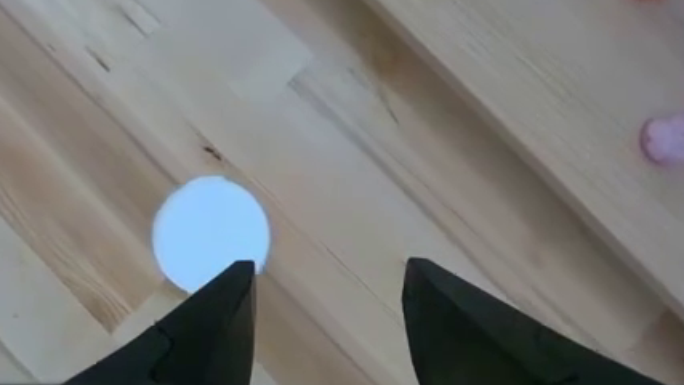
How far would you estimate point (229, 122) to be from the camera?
0.263m

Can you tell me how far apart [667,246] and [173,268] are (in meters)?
0.202

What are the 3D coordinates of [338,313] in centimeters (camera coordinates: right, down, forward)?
(-0.2, 6.1, 26.2)

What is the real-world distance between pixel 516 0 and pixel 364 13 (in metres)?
0.075

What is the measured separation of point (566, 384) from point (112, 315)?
0.794 ft

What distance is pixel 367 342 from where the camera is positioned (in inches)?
10.33

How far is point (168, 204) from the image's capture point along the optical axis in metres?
0.195

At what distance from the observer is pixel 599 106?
23.1 cm

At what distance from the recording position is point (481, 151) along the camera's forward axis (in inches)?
10.71

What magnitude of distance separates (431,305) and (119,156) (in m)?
0.216

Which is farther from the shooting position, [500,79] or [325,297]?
[325,297]

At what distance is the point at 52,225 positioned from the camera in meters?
0.253

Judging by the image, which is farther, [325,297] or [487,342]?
[325,297]

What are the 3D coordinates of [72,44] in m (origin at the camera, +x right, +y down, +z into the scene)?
(-0.142, -0.078, 0.259)

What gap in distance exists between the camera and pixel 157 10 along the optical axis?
0.264 metres

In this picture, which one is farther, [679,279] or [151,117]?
[151,117]

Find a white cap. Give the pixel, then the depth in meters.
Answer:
[212,235], 0.195 meters

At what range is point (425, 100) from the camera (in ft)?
0.890
